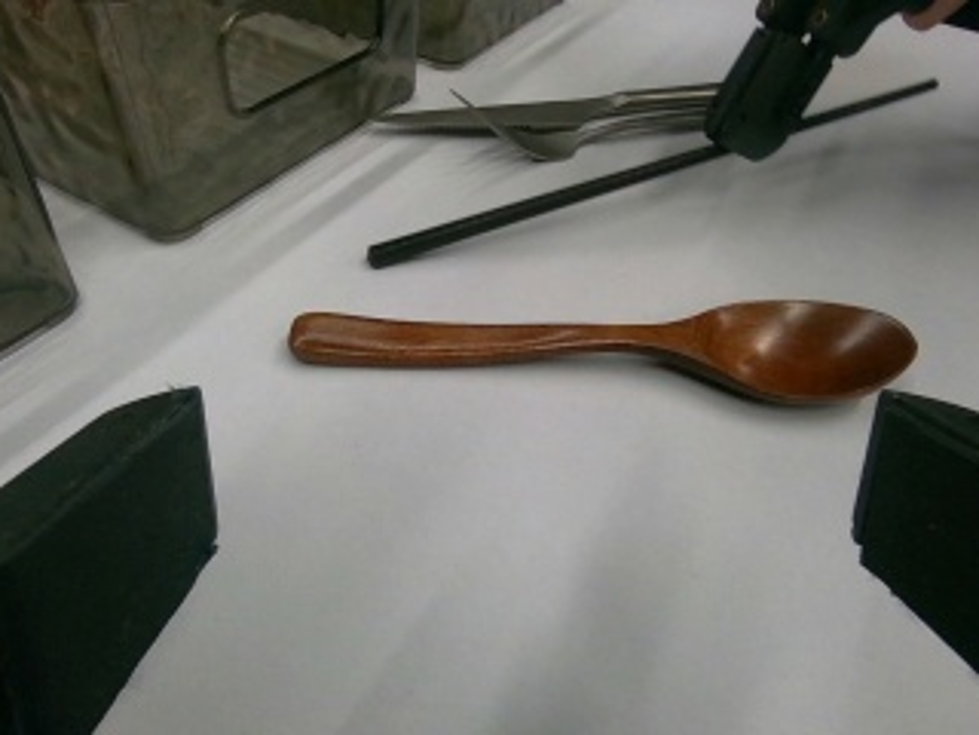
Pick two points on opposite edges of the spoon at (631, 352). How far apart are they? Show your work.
Real span ≈ 18.3 cm
Edge pixels: (292, 352), (916, 352)
Apparent span = 916 − 292 = 624 px
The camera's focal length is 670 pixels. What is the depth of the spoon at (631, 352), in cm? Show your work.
Depth = focal length × real span / apparent span = 670 × 18.3 / 624 = 19.6 cm
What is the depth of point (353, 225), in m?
0.241
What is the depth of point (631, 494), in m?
0.175
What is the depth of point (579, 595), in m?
0.155
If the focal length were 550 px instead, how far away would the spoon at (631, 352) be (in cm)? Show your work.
Depth = focal length × real span / apparent span = 550 × 18.3 / 624 = 16.1 cm
